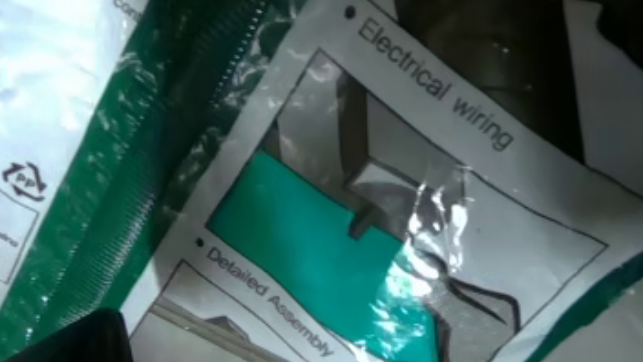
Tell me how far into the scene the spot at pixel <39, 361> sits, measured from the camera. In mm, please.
81

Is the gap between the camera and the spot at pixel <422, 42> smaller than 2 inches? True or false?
false

